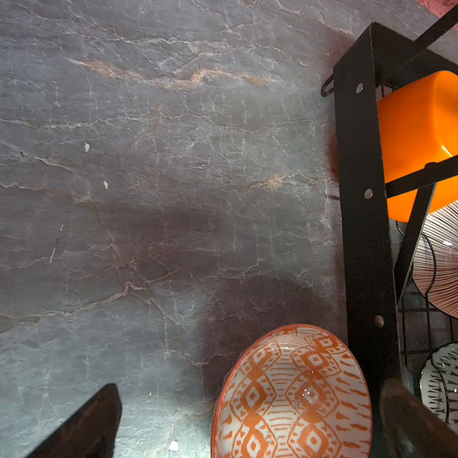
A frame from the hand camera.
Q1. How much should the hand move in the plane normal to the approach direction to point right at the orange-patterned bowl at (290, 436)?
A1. 3.0 cm to the right, then 13.1 cm down

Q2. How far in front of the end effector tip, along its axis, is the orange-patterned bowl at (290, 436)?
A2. 6.1 cm

